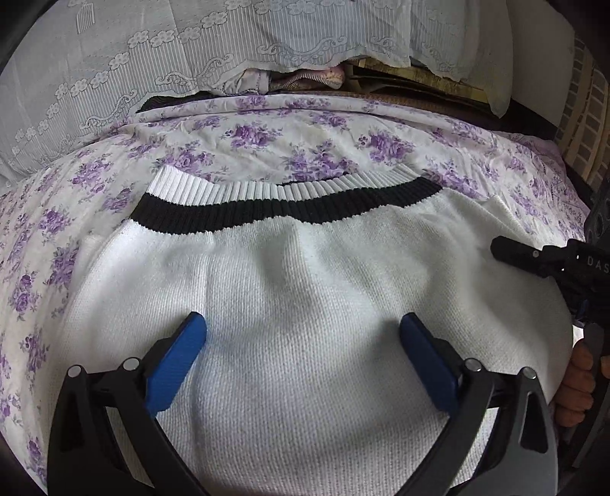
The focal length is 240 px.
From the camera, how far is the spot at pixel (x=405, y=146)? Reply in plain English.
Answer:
Relative to the camera, the spot at pixel (x=405, y=146) sits at a depth of 240 mm.
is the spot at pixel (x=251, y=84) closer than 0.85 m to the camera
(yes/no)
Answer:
Yes
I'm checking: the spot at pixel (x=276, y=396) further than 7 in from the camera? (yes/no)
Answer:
No
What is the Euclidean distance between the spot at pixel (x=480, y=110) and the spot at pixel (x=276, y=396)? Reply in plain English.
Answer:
The real-world distance between the spot at pixel (x=480, y=110) and the spot at pixel (x=276, y=396) is approximately 776 mm.
